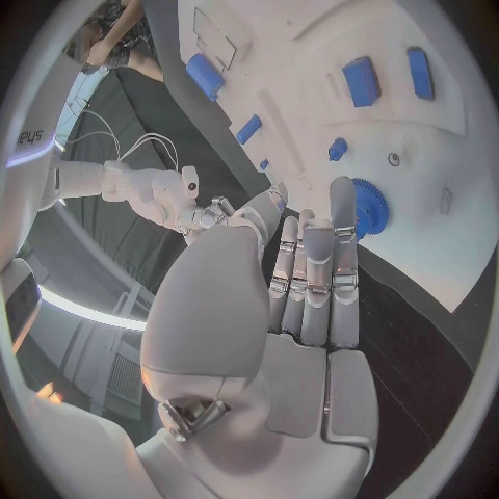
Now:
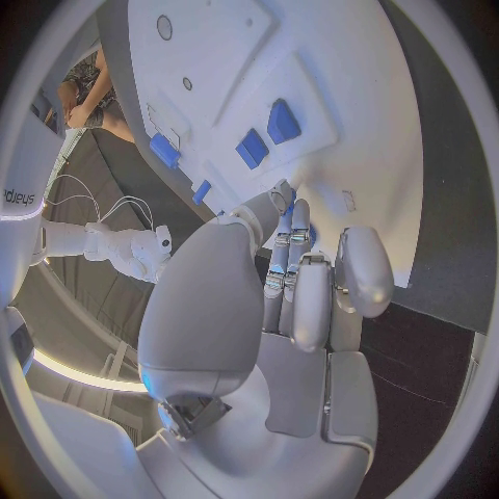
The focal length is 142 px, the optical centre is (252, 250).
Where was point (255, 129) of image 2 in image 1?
[371, 59]
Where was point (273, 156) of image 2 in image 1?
[385, 105]
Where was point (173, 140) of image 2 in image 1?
[222, 57]
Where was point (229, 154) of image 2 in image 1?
[309, 83]
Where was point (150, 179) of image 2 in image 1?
[177, 119]
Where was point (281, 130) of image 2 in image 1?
moved
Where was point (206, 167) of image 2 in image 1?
[262, 98]
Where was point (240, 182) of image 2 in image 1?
[309, 126]
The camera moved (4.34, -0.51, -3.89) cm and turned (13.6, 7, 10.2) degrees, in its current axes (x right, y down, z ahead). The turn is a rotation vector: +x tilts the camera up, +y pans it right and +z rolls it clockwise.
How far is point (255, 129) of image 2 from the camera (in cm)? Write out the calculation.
Match in image 1: (371, 59)
Lens distortion: too large to triangulate
Estimated depth ≈ 10.1 cm
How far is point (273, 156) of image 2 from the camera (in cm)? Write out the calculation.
Match in image 1: (385, 105)
Lens distortion: too large to triangulate
Estimated depth ≈ 11.0 cm
